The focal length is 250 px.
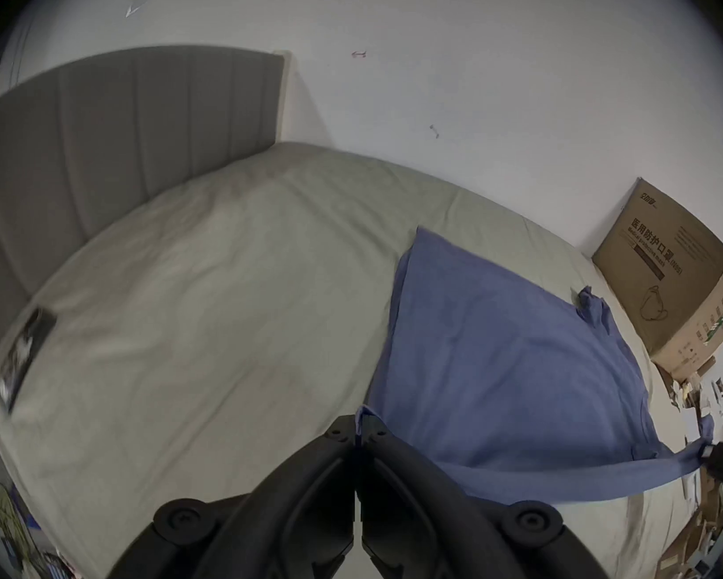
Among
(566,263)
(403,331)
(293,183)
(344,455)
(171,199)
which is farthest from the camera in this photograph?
(566,263)

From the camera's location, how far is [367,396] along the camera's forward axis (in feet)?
0.69

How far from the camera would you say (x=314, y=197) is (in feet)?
1.57

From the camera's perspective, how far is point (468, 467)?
0.568ft

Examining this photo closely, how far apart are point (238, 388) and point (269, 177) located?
50.6 cm

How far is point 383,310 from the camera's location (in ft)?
0.96

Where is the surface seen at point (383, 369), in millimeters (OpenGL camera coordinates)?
(21, -76, -232)

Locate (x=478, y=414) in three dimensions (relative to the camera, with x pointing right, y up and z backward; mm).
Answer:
(119, -124, -215)

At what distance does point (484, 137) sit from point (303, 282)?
34.52 inches

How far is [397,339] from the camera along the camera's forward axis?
0.857ft

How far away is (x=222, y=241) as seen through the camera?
0.33 meters

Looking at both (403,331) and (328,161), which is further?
(328,161)

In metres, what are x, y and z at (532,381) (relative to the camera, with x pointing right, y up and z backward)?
(0.217, -0.112, -0.255)

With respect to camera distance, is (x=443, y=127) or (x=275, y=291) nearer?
(x=275, y=291)

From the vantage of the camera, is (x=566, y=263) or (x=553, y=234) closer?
(x=566, y=263)

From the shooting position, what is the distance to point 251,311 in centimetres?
25.0

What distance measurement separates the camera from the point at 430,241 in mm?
436

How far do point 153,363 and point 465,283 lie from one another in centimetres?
41.1

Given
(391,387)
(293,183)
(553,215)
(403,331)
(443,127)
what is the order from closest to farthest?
(391,387) < (403,331) < (293,183) < (443,127) < (553,215)

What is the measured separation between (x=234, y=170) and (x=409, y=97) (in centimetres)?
64.1

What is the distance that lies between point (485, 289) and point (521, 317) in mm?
72

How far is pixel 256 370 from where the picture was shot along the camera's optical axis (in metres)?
0.20

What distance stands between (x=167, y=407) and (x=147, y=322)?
4.18 inches
